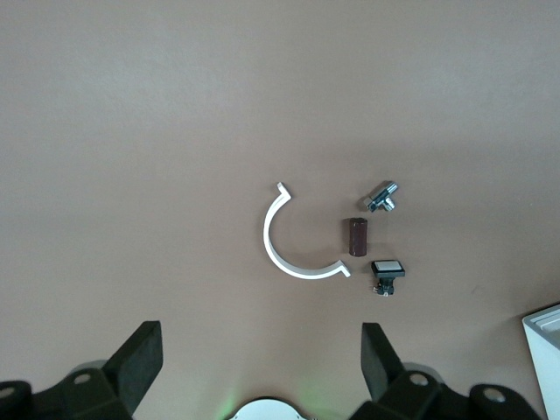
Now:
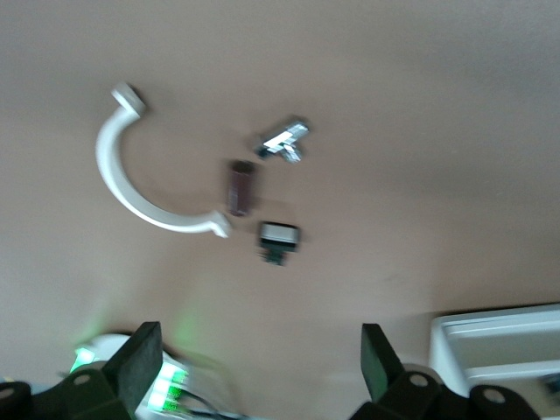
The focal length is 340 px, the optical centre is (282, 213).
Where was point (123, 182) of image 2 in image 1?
[274, 250]
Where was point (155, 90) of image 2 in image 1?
[298, 183]
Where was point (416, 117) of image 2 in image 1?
[461, 166]
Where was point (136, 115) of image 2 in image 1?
[287, 199]
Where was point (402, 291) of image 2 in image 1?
[487, 301]
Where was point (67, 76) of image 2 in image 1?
[243, 185]
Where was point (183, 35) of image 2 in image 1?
[315, 147]
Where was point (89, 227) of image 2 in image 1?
[243, 295]
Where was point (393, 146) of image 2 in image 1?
[451, 187]
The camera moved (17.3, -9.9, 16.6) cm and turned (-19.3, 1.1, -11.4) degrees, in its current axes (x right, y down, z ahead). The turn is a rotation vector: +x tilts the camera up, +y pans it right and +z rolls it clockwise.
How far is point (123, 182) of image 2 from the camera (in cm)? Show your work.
In image 1: (274, 250)
Lens distortion: small
Corrected for the turn = (274, 250) rotated by (19.3, -1.1, 11.4) degrees = (272, 132)
Parallax in x = 272 - 123 = 149 px
Pixels from centre = 272 - 282 = -10 px
Depth = (focal length × move right - pixels from centre × move ahead) / parallax = (340 × 17.3 - (-10) × 16.6) / 149 = (5882 - (-166)) / 149 = 6048 / 149 = 40.6 cm
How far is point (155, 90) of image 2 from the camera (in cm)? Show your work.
In image 1: (298, 183)
Lens distortion: small
Corrected for the turn = (298, 183) rotated by (19.3, -1.1, 11.4) degrees = (311, 64)
Parallax in x = 311 - 155 = 156 px
Pixels from centre = 311 - 282 = 29 px
Depth = (focal length × move right - pixels from centre × move ahead) / parallax = (340 × 17.3 - 29 × 16.6) / 156 = (5882 - 481.4) / 156 = 5400.6 / 156 = 34.6 cm
